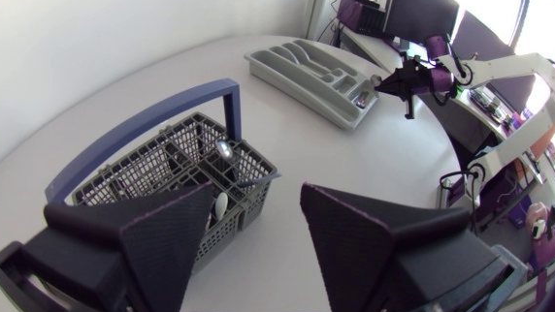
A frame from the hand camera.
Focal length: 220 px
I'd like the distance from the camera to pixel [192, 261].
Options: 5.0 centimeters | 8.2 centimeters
8.2 centimeters
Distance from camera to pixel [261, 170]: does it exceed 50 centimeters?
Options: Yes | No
No
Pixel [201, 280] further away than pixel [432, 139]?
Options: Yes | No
No
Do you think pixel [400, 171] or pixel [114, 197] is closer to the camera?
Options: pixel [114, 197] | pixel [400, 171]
pixel [114, 197]
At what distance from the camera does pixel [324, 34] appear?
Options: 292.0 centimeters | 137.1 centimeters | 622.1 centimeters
137.1 centimeters
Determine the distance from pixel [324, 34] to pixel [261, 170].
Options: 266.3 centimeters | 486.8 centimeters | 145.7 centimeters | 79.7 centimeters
145.7 centimeters
